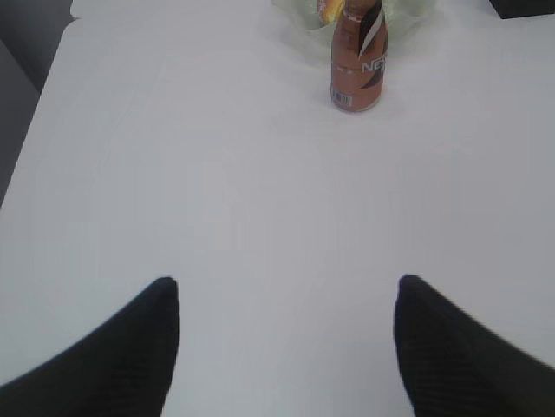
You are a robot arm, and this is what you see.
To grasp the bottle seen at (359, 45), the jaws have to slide right.
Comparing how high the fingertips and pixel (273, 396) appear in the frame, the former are higher.
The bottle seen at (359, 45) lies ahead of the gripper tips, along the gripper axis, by 34cm.
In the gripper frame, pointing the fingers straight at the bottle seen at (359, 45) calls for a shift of 7cm to the right and 6cm up.
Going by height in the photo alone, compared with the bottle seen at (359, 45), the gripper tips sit lower.
